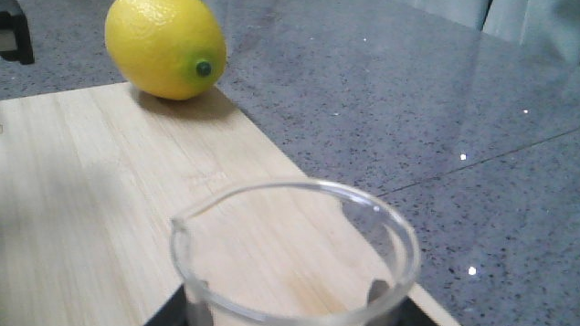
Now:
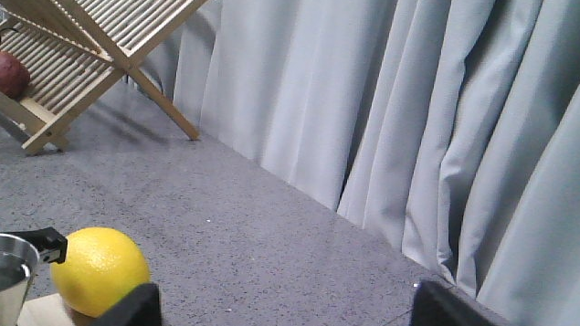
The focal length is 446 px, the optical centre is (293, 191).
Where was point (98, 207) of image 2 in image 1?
hidden
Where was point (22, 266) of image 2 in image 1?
moved
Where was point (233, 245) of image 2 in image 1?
[342, 58]
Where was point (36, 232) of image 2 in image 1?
moved
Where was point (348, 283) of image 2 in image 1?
[502, 93]
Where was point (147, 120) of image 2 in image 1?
out of view
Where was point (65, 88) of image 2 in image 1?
out of view
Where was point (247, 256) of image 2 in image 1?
[360, 68]
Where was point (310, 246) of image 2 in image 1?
[444, 59]
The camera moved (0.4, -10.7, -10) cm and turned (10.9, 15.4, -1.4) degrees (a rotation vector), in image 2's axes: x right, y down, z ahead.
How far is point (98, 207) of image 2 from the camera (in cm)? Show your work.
Match in image 1: hidden, so can't triangulate
Depth by eye ≈ 55.2 cm
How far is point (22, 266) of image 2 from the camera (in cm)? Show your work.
Match in image 1: it moved, so can't triangulate
Depth by eye ≈ 26.1 cm
